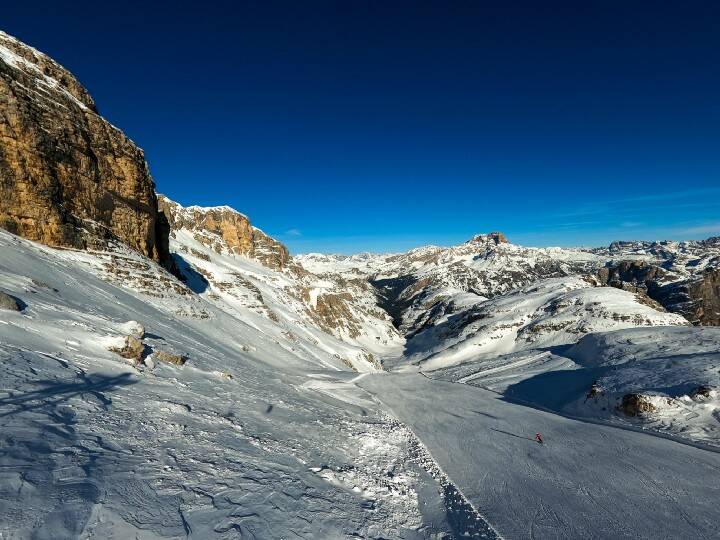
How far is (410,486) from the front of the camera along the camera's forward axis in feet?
48.4

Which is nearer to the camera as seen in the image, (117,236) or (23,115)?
(23,115)

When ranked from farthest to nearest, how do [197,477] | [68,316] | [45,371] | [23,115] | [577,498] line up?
[23,115]
[68,316]
[577,498]
[45,371]
[197,477]

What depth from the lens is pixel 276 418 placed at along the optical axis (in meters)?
18.1

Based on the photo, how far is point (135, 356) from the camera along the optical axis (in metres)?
17.5

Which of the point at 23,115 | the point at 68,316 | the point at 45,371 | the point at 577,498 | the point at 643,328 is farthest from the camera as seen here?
the point at 643,328

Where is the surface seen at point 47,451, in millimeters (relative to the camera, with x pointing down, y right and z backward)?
(4001, -6889, -8414)

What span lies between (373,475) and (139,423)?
8.62m

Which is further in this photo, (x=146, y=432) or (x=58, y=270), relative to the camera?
(x=58, y=270)

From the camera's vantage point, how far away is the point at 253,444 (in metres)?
13.8

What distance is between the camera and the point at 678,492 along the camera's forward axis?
14.8 metres

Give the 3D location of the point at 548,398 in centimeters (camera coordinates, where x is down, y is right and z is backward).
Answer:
(1373, 2014, -4078)

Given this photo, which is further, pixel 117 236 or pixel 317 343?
pixel 317 343

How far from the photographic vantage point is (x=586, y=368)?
48.2m

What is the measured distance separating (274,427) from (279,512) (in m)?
6.73

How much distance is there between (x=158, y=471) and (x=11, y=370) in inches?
225

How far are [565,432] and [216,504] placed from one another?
21022 millimetres

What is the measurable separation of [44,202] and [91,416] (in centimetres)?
3551

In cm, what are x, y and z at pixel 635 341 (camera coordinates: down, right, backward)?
(1032, 3977, -5509)

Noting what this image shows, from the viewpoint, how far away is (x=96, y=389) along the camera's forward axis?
12812 millimetres

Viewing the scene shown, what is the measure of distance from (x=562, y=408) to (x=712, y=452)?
17587 mm

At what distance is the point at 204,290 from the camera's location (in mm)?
68188

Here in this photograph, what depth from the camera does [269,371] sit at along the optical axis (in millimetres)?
32094
